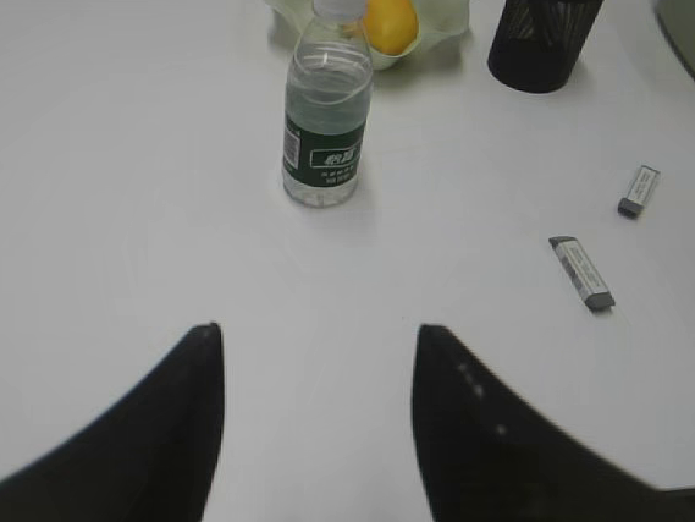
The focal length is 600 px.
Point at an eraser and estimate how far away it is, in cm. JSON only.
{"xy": [593, 290], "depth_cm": 41.2}
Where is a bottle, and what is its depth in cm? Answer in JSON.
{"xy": [330, 72], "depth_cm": 37.7}
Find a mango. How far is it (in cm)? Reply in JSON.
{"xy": [390, 20], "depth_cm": 55.2}
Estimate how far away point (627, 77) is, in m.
0.592
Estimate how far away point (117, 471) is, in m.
0.070
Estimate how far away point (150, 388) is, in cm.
9.2
